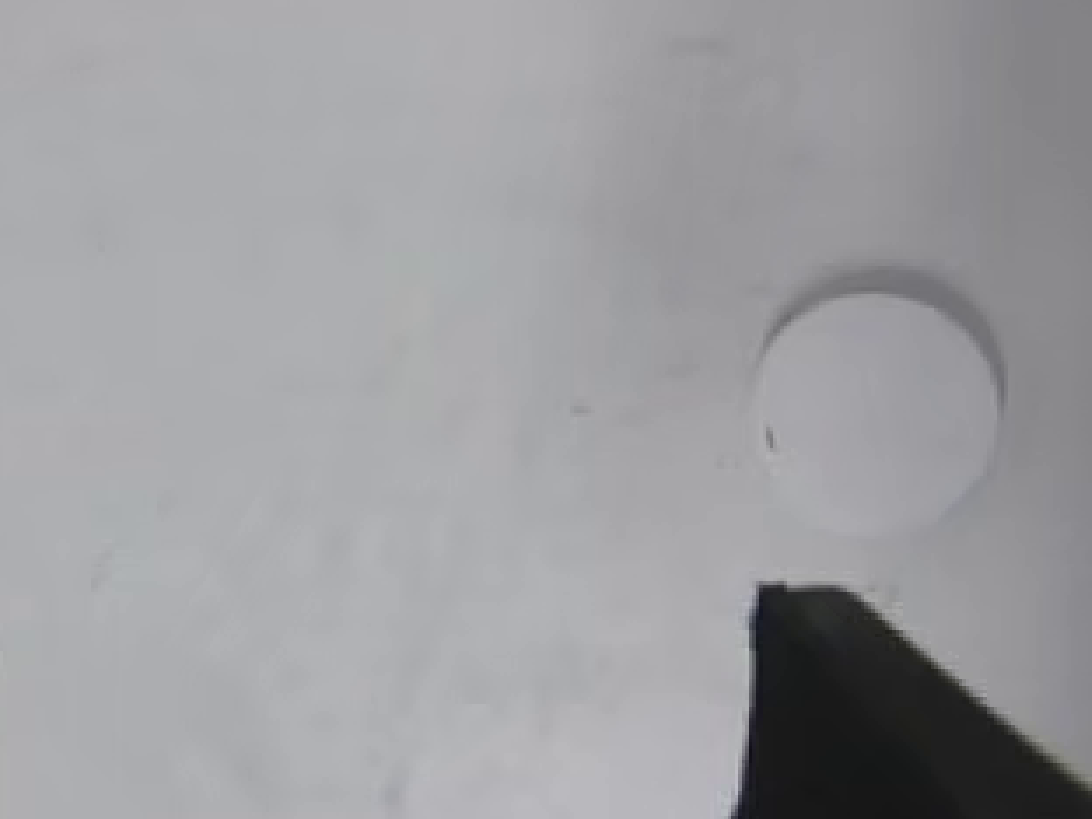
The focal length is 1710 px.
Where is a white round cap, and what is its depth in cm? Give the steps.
Position in the image: (880, 393)
Edge pixels: (880, 288), (880, 533)
Span in pixels = 533 - 288 = 245 px
Physical span: about 4.0 cm
Depth = focal length * physical span / span in pixels = 1710 * 4.0 / 245 = 27.9 cm
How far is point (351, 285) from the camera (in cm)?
30.4
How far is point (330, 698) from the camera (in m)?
0.307
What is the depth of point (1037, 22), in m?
0.271
